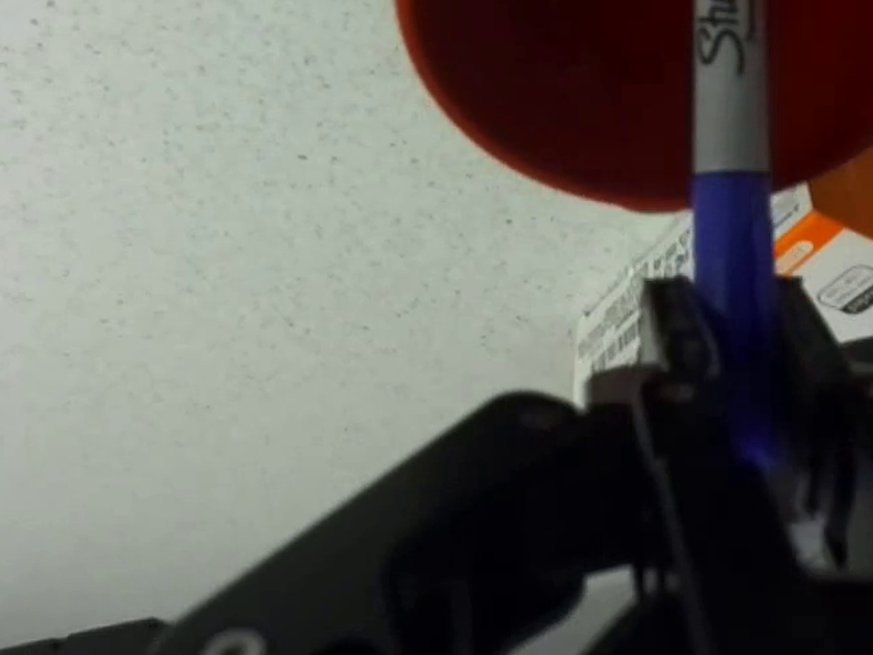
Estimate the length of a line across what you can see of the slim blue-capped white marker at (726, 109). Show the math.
Actual size ~ 1.2 cm
Edge pixels: (694, 110), (767, 108)
Size in the image = sqrt((767 - 694)**2 + (110 - 108)**2) = 73 px
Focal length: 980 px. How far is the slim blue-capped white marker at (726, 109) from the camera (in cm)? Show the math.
Depth = focal length * actual size / size in the image = 980 * 1.2 / 73 = 16.1 cm
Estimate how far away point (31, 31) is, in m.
0.277
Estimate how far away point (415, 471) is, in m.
0.110
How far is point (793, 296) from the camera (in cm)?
16.0
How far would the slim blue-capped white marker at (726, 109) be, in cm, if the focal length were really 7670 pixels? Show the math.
Depth = focal length * actual size / size in the image = 7670 * 1.2 / 73 = 126.1 cm
